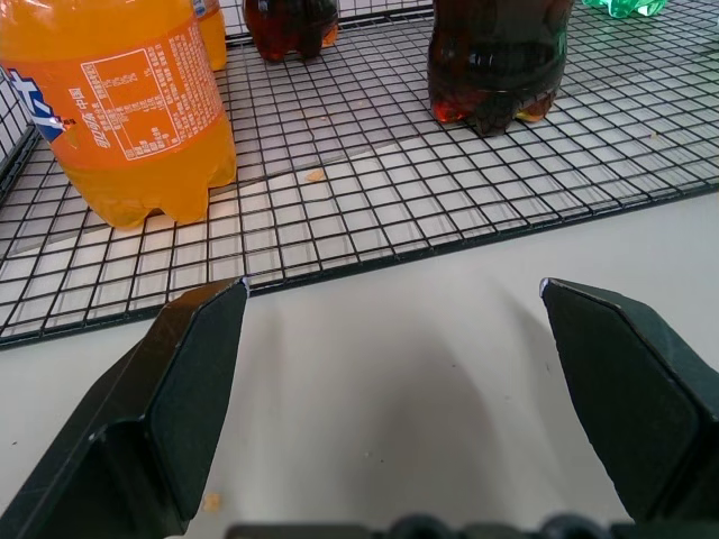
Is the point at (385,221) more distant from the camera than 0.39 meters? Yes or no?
No
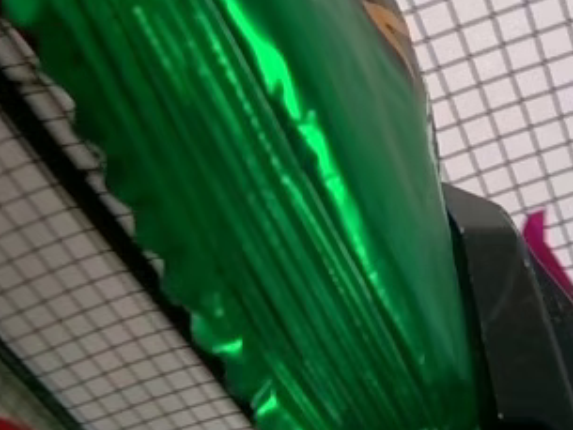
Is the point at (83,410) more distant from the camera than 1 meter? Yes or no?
No
